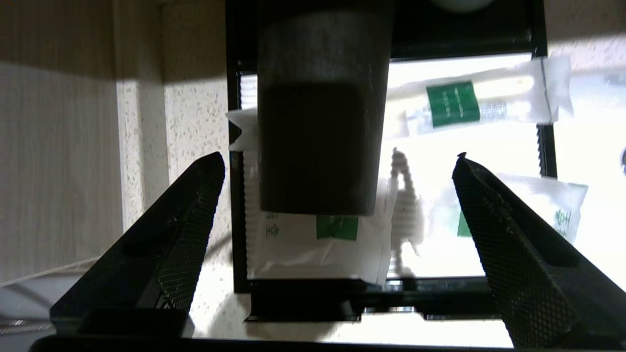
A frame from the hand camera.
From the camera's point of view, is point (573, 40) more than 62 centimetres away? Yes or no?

no

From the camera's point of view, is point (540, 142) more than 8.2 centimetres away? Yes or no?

yes

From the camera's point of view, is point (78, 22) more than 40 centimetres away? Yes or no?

no

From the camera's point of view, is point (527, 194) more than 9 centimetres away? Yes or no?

yes

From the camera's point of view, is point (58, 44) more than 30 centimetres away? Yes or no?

no

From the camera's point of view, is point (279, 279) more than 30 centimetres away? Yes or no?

no

